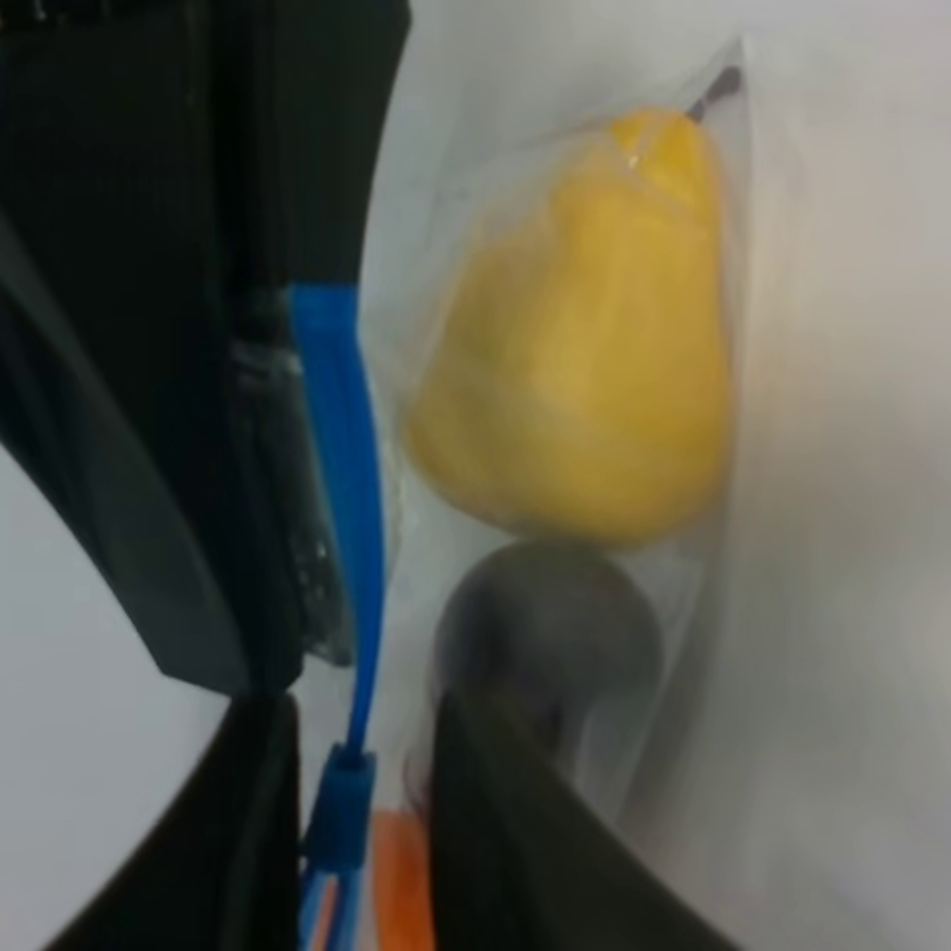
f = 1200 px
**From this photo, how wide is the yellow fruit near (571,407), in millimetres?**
Probably around 53 millimetres.

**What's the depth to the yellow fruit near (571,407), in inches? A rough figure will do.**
Its depth is about 8 inches.

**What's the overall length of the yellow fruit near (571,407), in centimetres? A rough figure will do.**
Looks like 8 centimetres.

